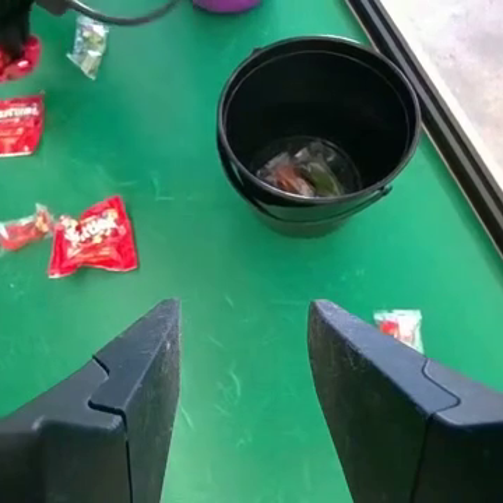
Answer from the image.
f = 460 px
Could you estimate how far the black bucket seen at <316, 90> is from the camera (cm)? Just the number.
Answer:
40.0
What's the minimum gripper opening that fits around the black bucket seen at <316, 90> (cm)? Just the number.
Answer:
15.1
Guess how far the shiny red candy packet seen at <92, 238> is from the lens. (in cm) Just the number.
Answer:
42.6
